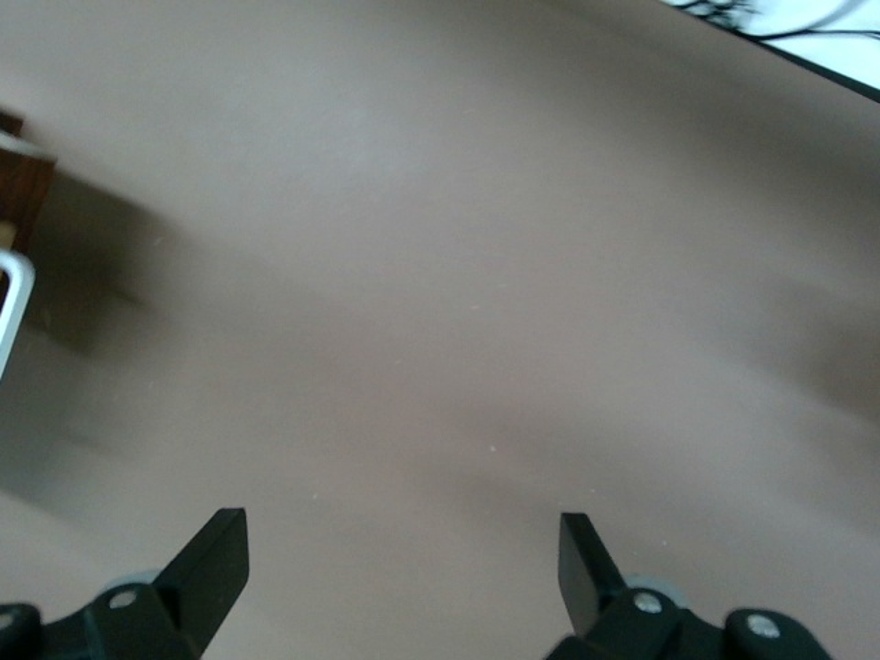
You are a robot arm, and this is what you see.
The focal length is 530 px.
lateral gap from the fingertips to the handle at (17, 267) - Left: 0.32 metres
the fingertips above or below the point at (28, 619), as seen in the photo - Above
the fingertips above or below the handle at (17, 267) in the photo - Below
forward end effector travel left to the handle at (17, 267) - 0.26 metres
